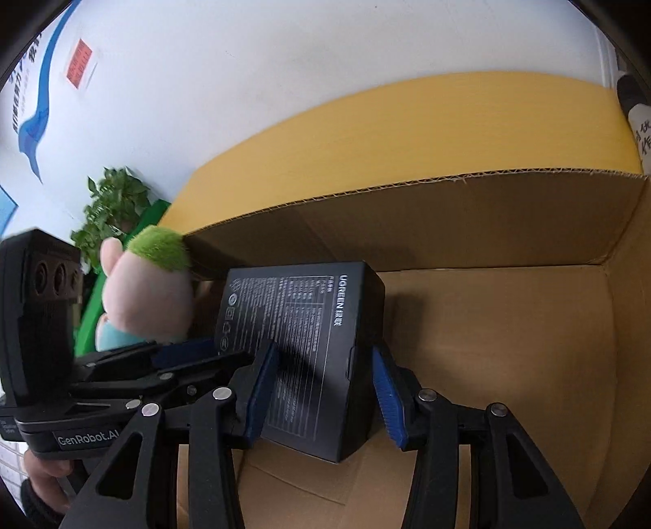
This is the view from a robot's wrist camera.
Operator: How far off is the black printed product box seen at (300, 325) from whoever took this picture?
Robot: 12.9 centimetres.
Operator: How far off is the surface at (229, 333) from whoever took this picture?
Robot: 15.1 centimetres.
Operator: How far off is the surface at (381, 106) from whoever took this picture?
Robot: 34.5 centimetres.
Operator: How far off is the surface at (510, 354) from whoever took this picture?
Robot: 10.9 centimetres.
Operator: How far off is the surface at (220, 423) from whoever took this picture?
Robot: 6.2 centimetres.
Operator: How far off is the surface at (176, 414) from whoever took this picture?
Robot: 6.7 centimetres.
